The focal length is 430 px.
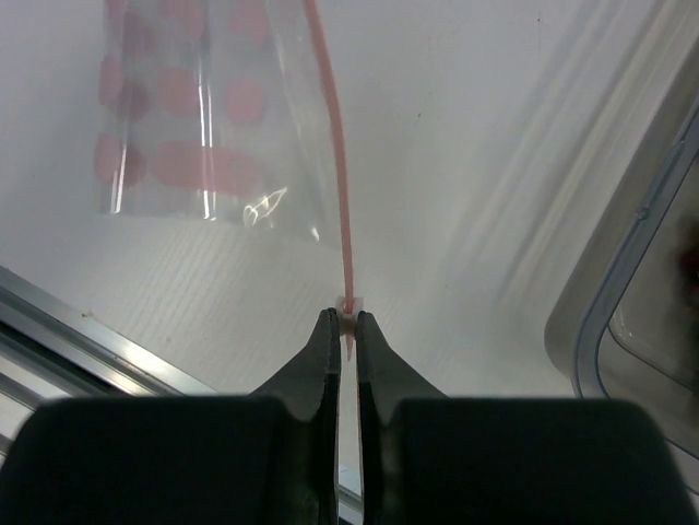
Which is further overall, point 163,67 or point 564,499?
point 163,67

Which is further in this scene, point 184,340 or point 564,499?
point 184,340

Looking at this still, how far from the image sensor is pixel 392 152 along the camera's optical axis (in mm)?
275

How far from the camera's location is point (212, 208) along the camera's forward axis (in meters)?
0.27

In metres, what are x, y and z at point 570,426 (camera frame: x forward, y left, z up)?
(0.033, -0.017, -0.012)

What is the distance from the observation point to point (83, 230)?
10.23 inches

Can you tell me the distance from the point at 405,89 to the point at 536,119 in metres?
0.09

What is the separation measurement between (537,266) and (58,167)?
1.010 feet

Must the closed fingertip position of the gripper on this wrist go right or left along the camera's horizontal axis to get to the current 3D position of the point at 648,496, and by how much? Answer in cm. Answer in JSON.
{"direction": "right", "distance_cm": 2.3}

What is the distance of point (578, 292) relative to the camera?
0.28 metres

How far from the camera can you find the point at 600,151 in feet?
0.93

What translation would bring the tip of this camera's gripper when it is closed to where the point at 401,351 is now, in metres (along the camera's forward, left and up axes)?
(0.118, -0.031, -0.033)

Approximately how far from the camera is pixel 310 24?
27.6cm

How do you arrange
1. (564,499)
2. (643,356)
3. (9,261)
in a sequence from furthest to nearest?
(643,356) > (9,261) > (564,499)

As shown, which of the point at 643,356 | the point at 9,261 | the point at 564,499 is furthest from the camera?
the point at 643,356

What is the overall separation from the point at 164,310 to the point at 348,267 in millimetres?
116

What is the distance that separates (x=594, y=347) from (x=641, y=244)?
7.6cm

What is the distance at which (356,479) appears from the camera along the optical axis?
264 mm

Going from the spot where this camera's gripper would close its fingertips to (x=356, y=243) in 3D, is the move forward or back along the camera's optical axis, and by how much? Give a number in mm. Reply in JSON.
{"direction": "forward", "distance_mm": 121}

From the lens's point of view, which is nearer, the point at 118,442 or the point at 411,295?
the point at 118,442

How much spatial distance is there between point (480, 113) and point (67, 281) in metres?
0.28

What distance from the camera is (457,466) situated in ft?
0.11

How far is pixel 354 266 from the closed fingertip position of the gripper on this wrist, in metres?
0.12

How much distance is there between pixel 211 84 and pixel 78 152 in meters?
0.09

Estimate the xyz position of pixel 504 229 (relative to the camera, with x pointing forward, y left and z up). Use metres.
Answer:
(0.277, -0.097, 0.025)

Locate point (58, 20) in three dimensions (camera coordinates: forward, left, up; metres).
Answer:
(0.265, 0.185, 0.155)

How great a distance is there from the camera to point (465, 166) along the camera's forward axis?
0.910 feet
